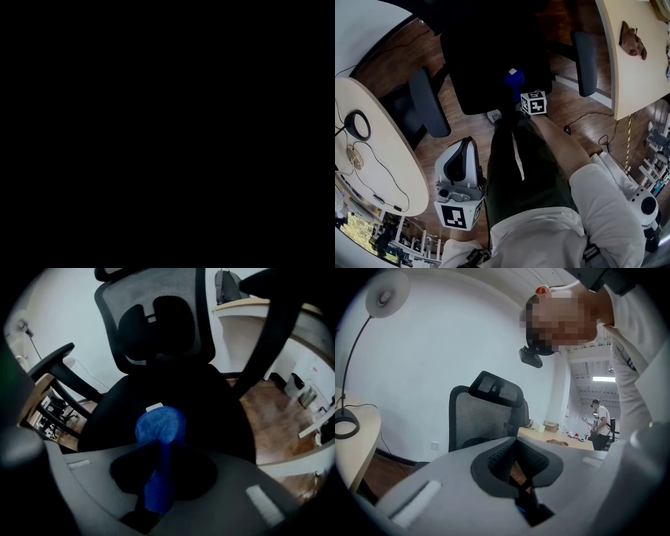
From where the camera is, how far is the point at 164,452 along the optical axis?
9.7cm

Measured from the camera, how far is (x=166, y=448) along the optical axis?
0.097m
